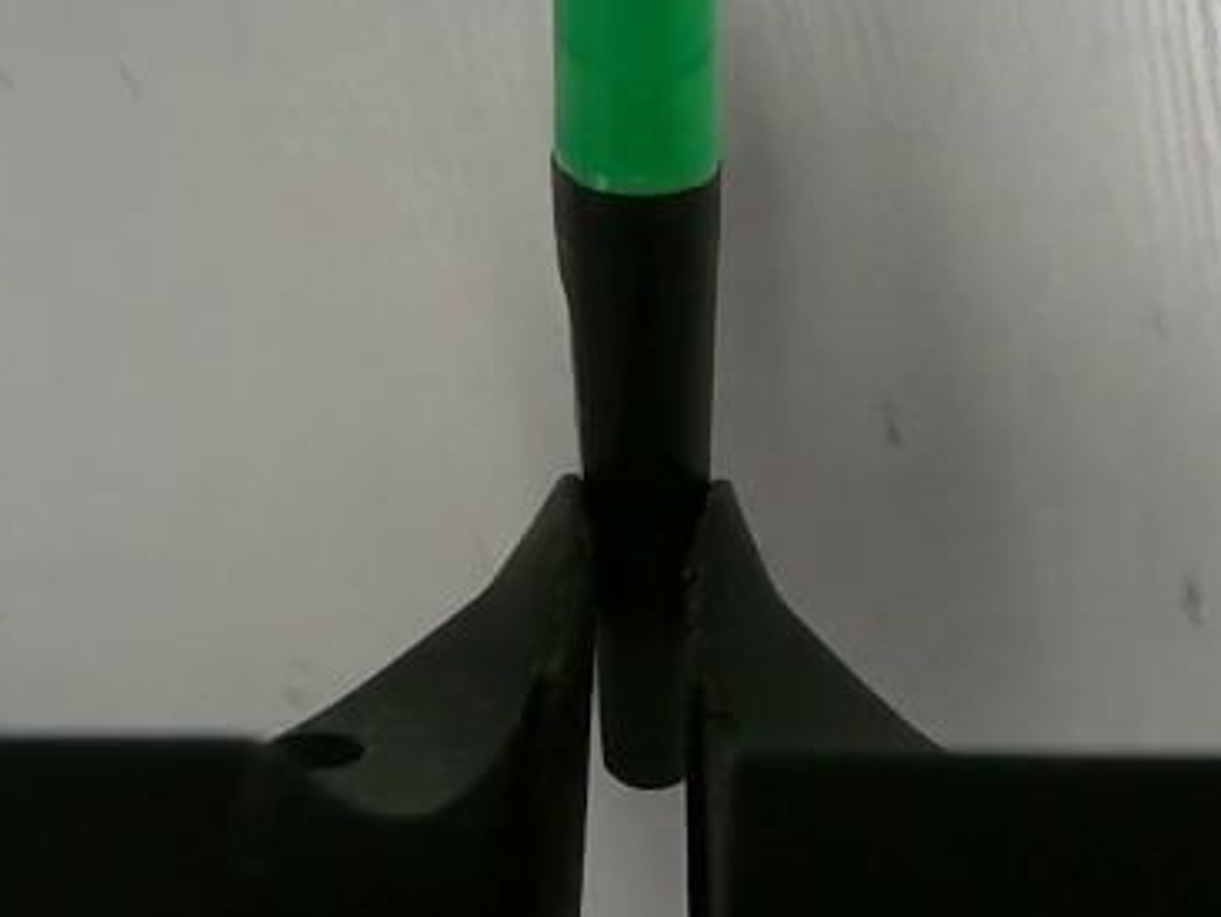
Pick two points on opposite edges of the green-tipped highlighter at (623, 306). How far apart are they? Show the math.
Physical size ≈ 1.3 cm
Edge pixels: (573, 307), (713, 305)
Size in the image = √((713 − 573)² + (307 − 305)²) = 140 px
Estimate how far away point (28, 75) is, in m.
0.287
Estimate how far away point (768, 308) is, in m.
0.250
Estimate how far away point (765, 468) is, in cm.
25.7
